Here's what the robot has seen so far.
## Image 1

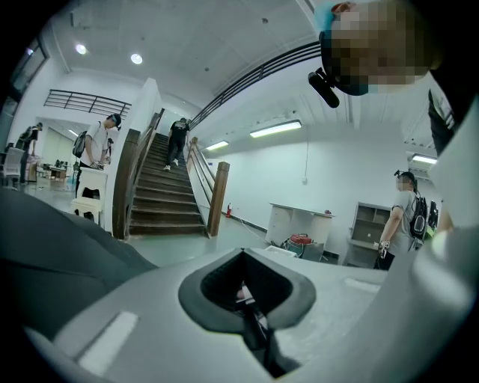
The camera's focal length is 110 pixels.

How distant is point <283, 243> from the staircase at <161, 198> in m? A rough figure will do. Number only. 2.2
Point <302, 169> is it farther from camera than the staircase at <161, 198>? yep
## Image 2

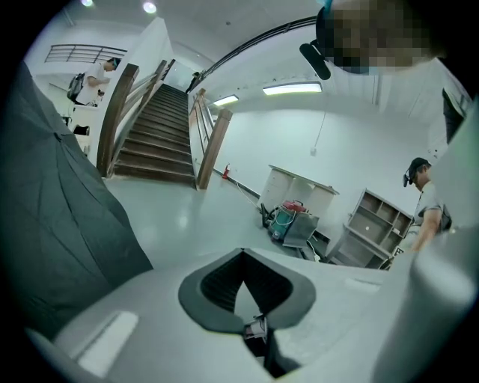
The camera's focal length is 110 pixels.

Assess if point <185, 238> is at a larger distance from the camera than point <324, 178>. nope
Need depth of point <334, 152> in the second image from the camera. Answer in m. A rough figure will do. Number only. 1.5
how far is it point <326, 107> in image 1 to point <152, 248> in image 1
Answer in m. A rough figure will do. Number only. 3.3
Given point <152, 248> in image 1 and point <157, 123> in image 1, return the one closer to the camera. point <152, 248> in image 1
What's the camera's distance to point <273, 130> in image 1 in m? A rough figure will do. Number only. 2.1
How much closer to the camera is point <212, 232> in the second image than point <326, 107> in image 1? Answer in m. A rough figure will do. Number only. 0.5
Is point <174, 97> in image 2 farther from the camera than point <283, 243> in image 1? yep
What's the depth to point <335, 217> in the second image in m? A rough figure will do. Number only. 1.5
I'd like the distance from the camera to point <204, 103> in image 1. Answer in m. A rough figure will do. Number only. 4.8
